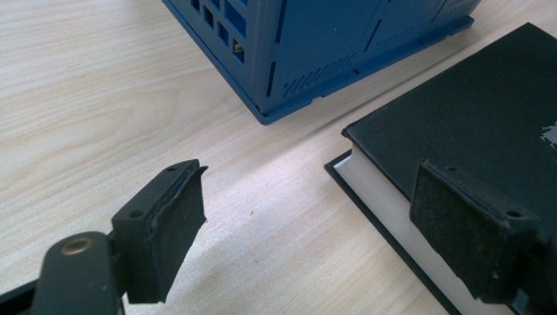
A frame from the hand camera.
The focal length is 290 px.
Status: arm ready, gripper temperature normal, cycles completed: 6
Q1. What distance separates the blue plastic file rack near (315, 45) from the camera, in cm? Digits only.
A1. 15.2

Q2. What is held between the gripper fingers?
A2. Nothing; the gripper is open.

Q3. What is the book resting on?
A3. The book is resting on a pale wood-grain surface.

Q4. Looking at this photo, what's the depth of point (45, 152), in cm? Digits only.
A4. 14.7

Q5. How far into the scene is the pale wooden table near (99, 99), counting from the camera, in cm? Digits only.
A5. 16.8

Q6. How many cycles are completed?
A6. 6 cycles

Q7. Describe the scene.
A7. A pale wood-grain surface holds a blue plastic container with cut-out openings and a thick book with a black cover. Two dark gripper fingers reach in from the bottom of the view, one on the left and one on the right in front of the book.

